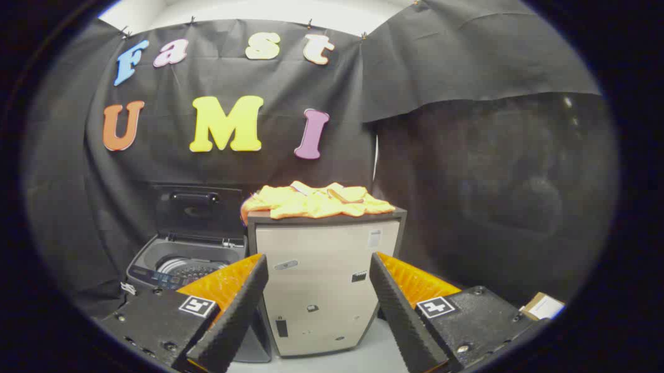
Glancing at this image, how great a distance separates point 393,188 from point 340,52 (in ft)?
3.18

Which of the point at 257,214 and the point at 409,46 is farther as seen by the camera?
the point at 409,46

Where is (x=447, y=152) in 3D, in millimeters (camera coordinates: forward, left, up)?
(652, -435, 141)

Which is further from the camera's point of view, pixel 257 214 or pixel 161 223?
pixel 161 223

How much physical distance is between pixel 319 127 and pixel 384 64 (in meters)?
0.54

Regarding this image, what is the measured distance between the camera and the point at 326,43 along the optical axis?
916 mm

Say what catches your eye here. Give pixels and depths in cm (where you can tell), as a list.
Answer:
- washing machine (186, 262): 54.3 cm
- clothes (317, 200)
- black cloth wall (480, 137): 51.5 cm
- pale cabinet (321, 287): 48.4 cm

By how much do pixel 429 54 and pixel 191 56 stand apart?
1177 mm

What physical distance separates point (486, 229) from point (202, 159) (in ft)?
4.00

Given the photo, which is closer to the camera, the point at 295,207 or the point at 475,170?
the point at 295,207

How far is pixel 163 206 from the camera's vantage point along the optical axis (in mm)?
533

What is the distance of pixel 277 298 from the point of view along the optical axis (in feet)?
1.49

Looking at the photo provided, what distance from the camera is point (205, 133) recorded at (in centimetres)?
78.1

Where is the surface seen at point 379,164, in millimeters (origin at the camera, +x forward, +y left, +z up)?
(1037, -249, 130)

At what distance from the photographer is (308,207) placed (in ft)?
1.49

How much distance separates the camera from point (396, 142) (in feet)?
2.97

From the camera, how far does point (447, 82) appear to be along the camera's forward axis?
54.1 centimetres

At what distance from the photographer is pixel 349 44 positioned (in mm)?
970
